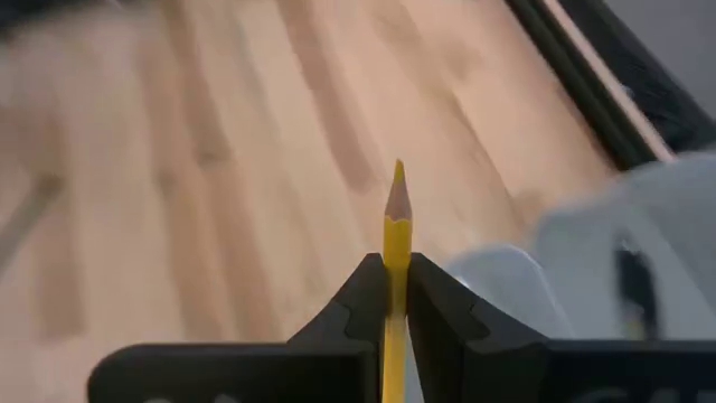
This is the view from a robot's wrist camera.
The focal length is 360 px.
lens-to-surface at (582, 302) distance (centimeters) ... 28.0
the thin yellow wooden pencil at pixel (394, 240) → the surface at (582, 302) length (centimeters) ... 25.8
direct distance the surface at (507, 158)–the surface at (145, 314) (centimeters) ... 35.2
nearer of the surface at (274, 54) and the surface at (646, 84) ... surface at (274, 54)
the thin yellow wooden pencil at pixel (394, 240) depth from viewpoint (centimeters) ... 9.3
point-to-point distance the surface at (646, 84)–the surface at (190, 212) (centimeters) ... 73.3
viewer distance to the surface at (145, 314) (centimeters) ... 32.2
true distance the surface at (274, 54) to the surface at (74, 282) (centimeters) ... 30.1
